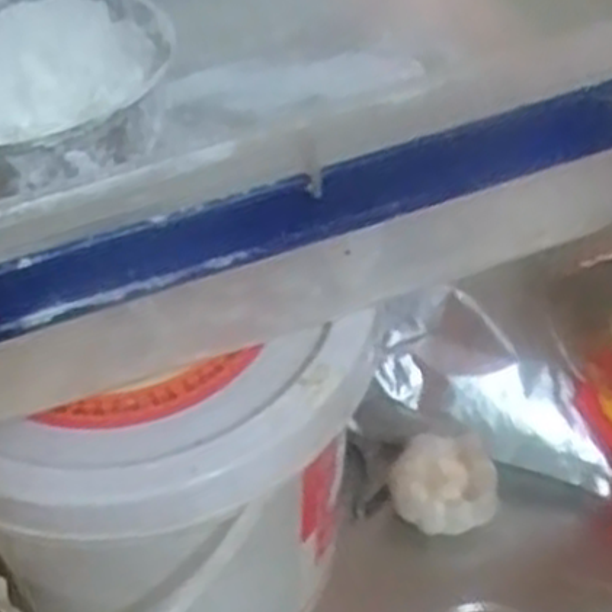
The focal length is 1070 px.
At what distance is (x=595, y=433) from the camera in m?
0.637

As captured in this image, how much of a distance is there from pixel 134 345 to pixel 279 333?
69mm

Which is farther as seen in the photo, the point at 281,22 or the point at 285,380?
the point at 281,22

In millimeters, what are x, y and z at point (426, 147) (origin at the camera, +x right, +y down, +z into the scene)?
(44, -58, 398)

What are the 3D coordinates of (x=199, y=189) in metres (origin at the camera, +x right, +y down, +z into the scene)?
(-0.037, -0.041, 0.373)

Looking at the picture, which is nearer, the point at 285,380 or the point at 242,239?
the point at 242,239

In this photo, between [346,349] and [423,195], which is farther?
[346,349]

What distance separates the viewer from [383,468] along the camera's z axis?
0.668 meters

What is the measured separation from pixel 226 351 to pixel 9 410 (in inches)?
3.65

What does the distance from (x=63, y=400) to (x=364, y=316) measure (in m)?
0.134

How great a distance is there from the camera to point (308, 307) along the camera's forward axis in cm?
45.9

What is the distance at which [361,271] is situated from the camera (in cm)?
44.8

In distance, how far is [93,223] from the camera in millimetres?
363

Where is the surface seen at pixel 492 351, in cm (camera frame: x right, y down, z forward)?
(10.9, 2.6, 64.8)

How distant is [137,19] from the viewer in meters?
0.502

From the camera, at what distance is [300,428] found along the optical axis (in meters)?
0.433

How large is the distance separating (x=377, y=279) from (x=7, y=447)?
0.169m

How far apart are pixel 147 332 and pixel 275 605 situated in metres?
0.201

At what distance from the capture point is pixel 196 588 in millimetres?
463

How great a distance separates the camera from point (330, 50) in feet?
2.009

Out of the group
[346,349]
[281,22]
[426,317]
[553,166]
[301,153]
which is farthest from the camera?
[426,317]

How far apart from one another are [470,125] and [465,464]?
0.889 ft

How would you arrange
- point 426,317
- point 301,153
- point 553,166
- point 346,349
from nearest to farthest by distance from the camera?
1. point 301,153
2. point 553,166
3. point 346,349
4. point 426,317
